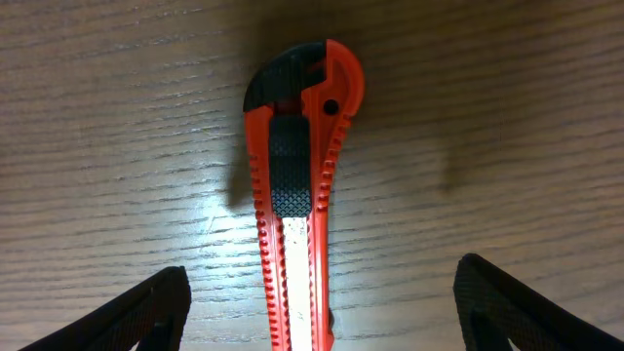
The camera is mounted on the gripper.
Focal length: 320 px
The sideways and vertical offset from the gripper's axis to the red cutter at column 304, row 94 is 1 mm left and 53 mm up.
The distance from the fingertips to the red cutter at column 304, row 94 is 59 mm.
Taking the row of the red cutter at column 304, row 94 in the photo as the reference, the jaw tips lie below it.
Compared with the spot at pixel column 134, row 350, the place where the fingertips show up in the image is higher.
